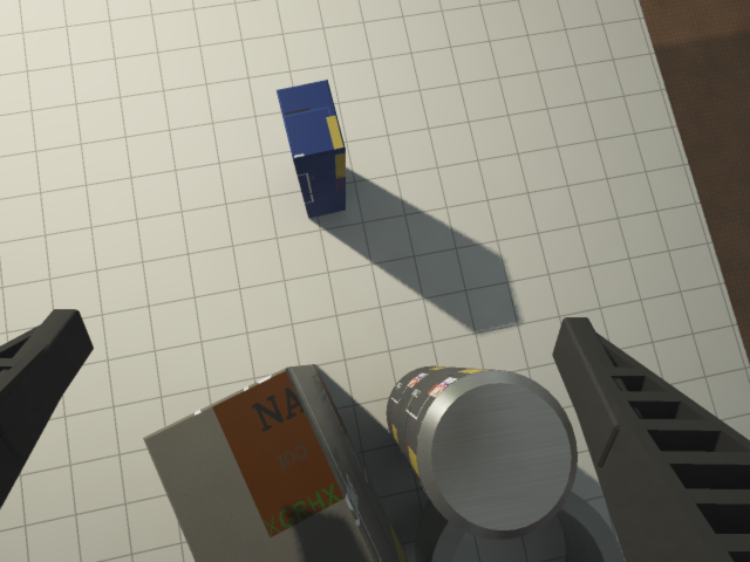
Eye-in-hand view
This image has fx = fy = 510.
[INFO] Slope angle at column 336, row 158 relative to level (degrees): 90
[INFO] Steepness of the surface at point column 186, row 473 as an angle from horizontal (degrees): 0
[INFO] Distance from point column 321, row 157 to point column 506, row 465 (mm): 144
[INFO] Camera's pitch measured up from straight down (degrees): 10
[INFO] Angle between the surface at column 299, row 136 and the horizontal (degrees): 0
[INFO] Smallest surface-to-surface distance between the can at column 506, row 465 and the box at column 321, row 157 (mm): 104
